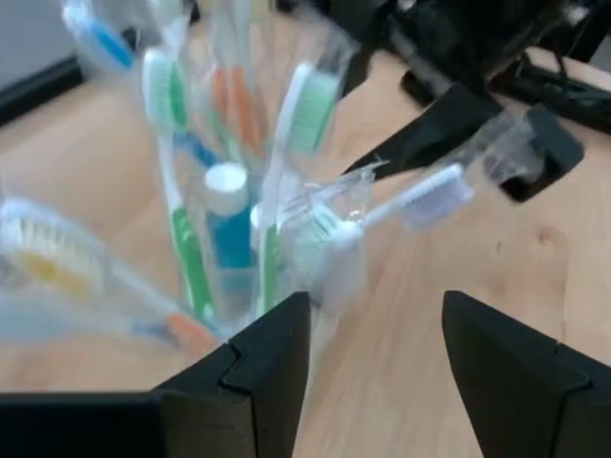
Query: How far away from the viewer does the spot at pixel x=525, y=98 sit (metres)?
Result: 0.498 metres.
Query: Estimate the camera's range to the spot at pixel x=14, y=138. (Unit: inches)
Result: 14.7 inches.
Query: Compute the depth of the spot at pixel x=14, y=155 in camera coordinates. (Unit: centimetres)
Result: 36.0 centimetres.
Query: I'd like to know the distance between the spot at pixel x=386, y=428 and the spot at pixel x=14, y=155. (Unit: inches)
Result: 14.2 inches.
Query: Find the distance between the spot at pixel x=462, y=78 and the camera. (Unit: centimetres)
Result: 20.3 centimetres.
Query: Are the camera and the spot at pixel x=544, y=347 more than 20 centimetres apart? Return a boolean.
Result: False
